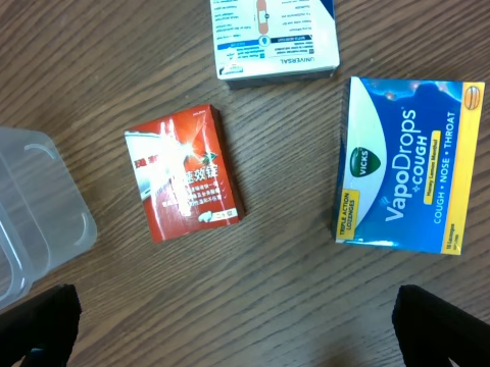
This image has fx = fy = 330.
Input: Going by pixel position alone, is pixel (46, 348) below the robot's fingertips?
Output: Yes.
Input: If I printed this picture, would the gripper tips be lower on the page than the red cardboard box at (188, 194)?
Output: Yes.
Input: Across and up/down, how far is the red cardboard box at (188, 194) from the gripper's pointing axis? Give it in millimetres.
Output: The gripper should go 32mm left and 36mm down.
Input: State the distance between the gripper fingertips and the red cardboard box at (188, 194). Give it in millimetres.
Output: 149mm from the fingertips.
